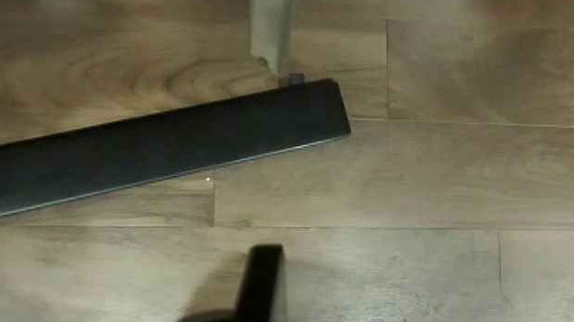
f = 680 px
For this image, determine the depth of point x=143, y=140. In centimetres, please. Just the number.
81.9

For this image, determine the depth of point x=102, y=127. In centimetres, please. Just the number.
81.6

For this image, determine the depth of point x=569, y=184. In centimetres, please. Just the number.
94.7

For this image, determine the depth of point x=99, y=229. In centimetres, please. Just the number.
88.2

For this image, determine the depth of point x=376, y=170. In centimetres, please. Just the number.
92.8

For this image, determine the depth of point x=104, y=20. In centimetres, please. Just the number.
93.9

